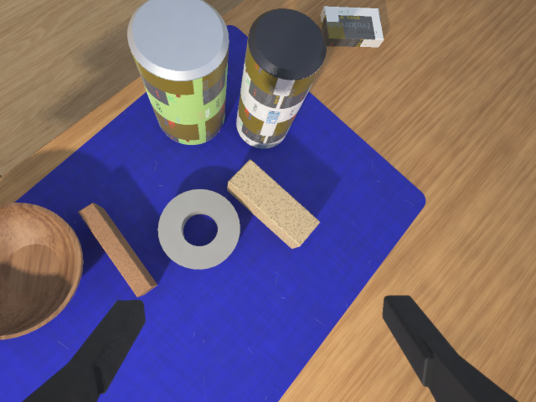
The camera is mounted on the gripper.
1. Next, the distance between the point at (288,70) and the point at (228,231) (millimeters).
about 149 millimeters
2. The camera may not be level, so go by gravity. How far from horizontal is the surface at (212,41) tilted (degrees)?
about 0°
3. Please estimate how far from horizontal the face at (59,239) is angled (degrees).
about 41°
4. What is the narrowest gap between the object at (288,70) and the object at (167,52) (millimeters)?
about 12 millimeters
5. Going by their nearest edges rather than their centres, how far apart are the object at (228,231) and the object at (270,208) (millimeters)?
about 10 millimeters
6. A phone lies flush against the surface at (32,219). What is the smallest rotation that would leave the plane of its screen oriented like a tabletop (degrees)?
about 50°
